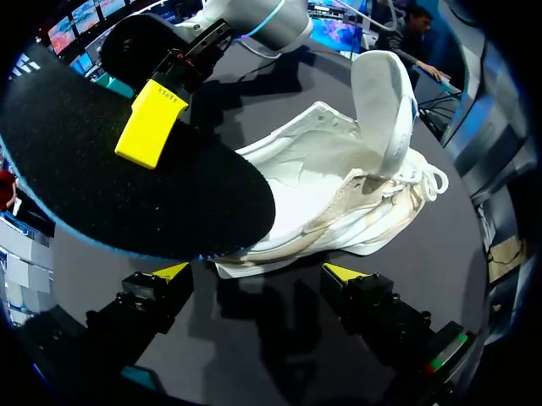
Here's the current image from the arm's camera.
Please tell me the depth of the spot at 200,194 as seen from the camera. About 0.082 metres
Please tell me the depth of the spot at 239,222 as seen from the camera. About 0.094 metres
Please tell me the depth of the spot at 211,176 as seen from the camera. About 0.092 metres
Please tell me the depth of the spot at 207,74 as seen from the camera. About 0.115 metres
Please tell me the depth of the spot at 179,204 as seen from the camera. About 0.071 metres
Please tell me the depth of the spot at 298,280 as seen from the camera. About 0.168 metres
